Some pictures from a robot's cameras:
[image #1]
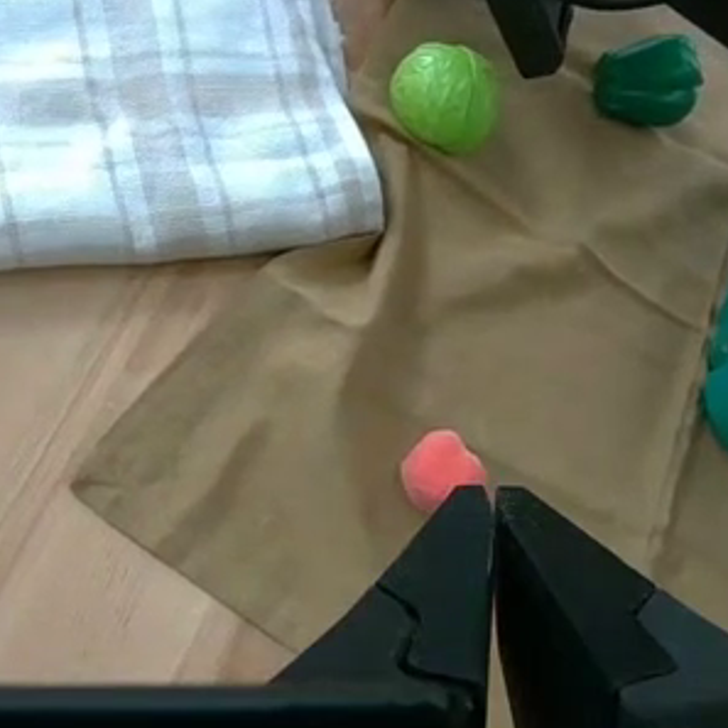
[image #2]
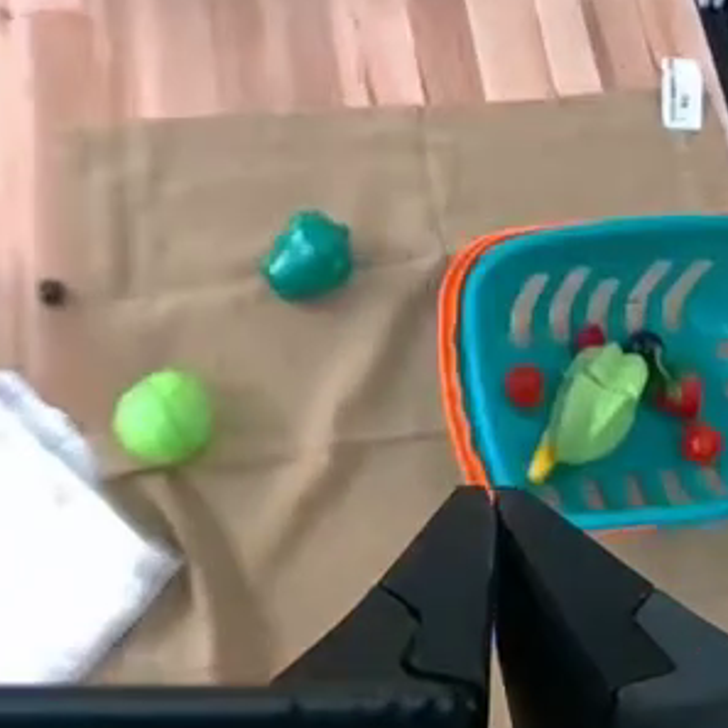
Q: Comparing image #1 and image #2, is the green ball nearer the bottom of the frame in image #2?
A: yes
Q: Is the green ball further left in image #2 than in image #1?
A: yes
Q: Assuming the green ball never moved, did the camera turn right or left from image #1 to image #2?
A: right
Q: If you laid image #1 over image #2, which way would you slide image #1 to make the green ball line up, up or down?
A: down
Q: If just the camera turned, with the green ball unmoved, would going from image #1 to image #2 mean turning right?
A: yes
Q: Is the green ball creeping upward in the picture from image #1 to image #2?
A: no
